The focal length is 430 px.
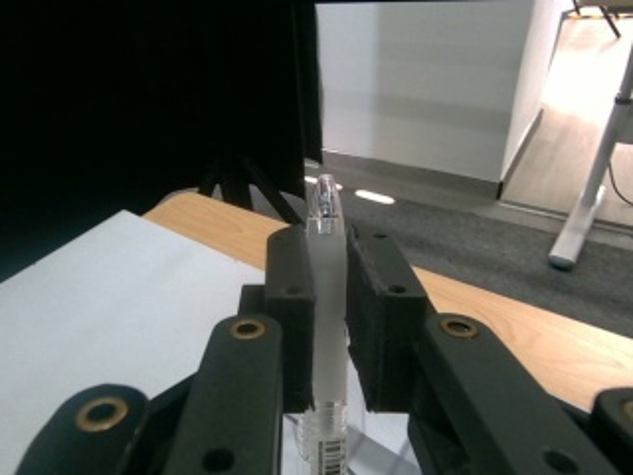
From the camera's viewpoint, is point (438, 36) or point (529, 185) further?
point (529, 185)

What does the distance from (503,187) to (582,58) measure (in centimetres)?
174.5

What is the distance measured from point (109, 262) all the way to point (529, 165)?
1.731m

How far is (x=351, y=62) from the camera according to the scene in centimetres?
159.8

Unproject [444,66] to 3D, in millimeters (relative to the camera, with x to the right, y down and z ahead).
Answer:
(418, -565, 1444)

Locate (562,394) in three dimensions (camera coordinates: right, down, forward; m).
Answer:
(0.176, 0.113, 0.318)

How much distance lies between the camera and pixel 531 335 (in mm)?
362

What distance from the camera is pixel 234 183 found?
4.842 feet

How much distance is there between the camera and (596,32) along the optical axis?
10.462 ft

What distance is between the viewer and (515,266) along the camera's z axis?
131.5 centimetres

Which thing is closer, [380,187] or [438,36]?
[438,36]

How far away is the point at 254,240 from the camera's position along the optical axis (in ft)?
1.629

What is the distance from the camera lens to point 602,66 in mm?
2613

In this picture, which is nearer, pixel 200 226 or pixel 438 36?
pixel 200 226

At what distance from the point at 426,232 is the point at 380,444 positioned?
4.103ft

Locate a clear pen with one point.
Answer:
[325,327]

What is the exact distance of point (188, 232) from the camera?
0.517 m
